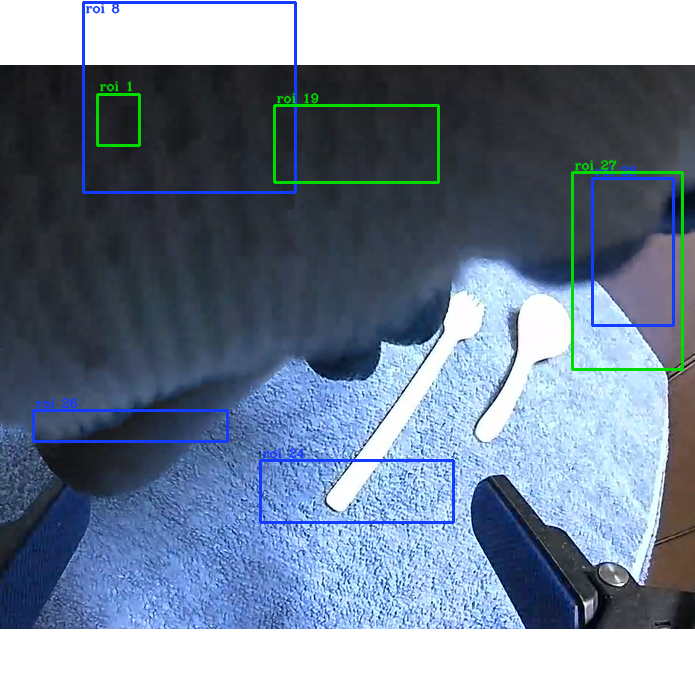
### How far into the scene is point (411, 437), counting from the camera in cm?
Approximately 25.3 centimeters.

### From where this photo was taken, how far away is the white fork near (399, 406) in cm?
I'd say 25.9 centimeters.

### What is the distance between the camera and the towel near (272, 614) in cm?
I'd say 17.2 centimeters.

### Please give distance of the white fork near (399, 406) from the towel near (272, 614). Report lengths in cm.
The distance is about 13.5 centimeters.

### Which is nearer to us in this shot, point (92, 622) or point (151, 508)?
It's point (92, 622).

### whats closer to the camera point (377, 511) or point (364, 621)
Point (364, 621) is closer.

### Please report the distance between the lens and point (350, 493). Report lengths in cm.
About 21.9 centimeters.

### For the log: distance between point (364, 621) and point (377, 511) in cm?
Estimated: 5.8 centimeters.

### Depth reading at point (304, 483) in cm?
Maybe 21.2 centimeters.

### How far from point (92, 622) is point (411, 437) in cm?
Looks like 19.1 centimeters.

